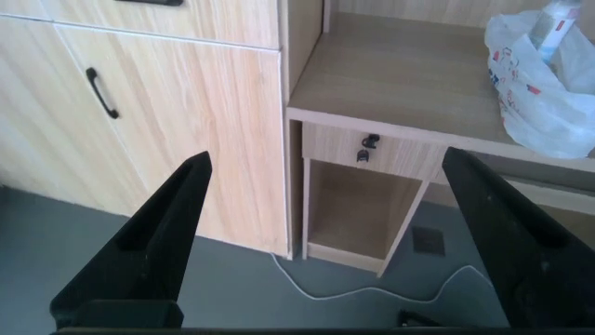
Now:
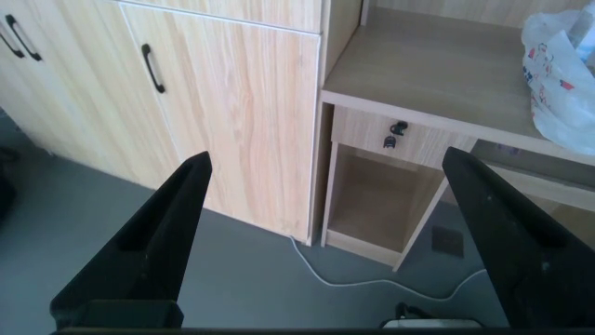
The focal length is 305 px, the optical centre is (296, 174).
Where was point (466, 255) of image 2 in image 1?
[447, 253]
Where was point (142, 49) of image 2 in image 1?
[87, 74]
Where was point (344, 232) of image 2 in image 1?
[325, 244]
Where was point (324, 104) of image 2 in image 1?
[292, 121]
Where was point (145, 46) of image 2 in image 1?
[90, 70]
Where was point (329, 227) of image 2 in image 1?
[309, 240]
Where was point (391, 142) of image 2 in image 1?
[365, 156]
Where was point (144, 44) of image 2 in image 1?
[89, 68]
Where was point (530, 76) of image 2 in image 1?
[496, 79]
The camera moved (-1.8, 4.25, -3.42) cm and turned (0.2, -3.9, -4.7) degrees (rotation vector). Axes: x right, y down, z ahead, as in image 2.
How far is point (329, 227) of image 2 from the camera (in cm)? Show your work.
Match in image 1: (309, 240)
Lens distortion: small
Corrected for the turn = (309, 240) rotated by (-0.2, 3.9, 4.7) degrees = (324, 243)
Disparity in y = 243 − 227 = 16 px
Pixels from centre = 243 − 174 = 69 px
Depth = (focal length × move down − pixels from centre × move ahead) / disparity = (305 × 4.25 − 69 × (-3.42)) / 16 = (1296.25 − (-235.98)) / 16 = 1532.23 / 16 = 95.8 cm
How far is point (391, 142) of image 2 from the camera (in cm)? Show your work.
Match in image 1: (365, 156)
Lens distortion: small
Corrected for the turn = (365, 156) rotated by (-0.2, 3.9, 4.7) degrees = (388, 163)
Disparity in y = 163 − 142 = 21 px
Pixels from centre = 163 − 174 = -11 px
Depth = (focal length × move down − pixels from centre × move ahead) / disparity = (305 × 4.25 − (-11) × (-3.42)) / 21 = (1296.25 − 37.62) / 21 = 1258.63 / 21 = 59.9 cm
